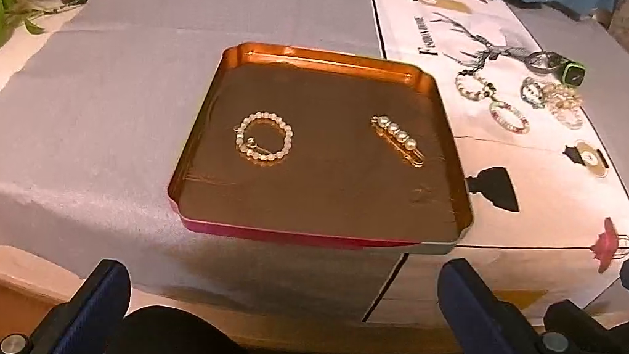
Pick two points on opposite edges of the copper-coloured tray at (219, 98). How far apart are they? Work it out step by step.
Real size ≈ 26.1 cm
Edge pixels: (190, 134), (460, 161)
Apparent size = √((460 − 190)² + (161 − 134)²) = 271 px
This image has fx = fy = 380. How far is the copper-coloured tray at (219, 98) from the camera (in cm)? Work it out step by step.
Distance = focal length × real size ÷ apparent size = 380 × 26.1 ÷ 271 = 36.6 cm
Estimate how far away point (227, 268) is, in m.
0.326
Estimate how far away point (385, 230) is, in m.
0.297
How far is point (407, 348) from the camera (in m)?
0.640
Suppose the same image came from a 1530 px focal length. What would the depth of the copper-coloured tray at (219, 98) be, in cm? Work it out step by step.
Distance = focal length × real size ÷ apparent size = 1530 × 26.1 ÷ 271 = 147.4 cm
